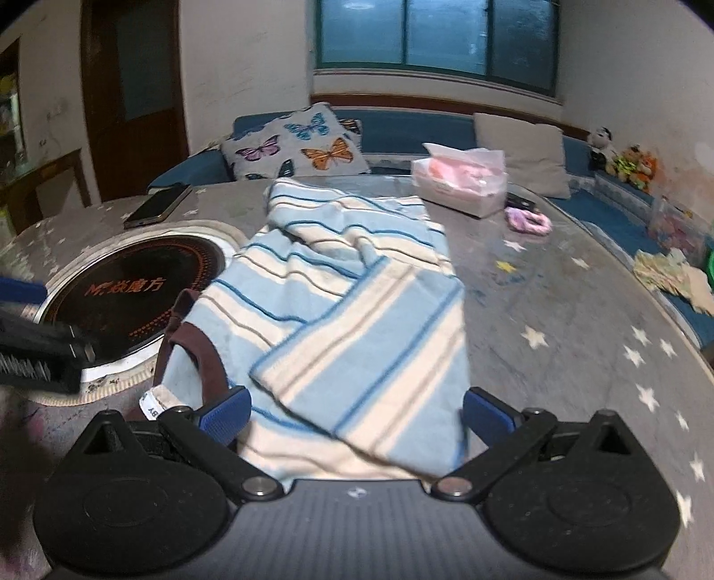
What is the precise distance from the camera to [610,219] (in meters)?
1.36

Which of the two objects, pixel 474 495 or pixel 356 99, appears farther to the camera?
pixel 356 99

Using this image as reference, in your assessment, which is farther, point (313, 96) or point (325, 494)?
point (313, 96)

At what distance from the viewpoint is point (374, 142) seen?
1.69 m

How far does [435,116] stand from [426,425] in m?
1.89

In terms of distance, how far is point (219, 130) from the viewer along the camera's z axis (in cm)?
171.3

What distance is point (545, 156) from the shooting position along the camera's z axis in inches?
61.69

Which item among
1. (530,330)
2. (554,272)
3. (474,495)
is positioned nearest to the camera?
(474,495)

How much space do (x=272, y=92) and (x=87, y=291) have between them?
1.84m

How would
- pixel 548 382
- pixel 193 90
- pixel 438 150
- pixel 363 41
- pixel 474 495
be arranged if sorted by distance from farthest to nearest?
pixel 363 41 → pixel 193 90 → pixel 438 150 → pixel 548 382 → pixel 474 495

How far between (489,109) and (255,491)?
100.32 inches

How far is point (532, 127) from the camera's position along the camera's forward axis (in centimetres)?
153.3

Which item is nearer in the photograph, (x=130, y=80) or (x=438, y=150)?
(x=438, y=150)

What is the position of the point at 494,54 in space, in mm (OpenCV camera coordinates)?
(1137, -2096, 1959)

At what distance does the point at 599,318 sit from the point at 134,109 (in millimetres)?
2819

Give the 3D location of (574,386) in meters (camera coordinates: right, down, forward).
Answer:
(0.151, 0.054, 0.188)

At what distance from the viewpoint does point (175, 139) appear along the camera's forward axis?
1817 mm

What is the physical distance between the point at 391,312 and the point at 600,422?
0.544 feet

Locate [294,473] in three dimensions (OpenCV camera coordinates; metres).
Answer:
(-0.029, 0.077, 0.140)

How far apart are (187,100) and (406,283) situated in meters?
2.15

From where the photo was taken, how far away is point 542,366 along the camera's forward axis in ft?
0.67

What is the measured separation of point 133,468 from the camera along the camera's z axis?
5.2cm

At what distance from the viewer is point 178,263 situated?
32.9 cm
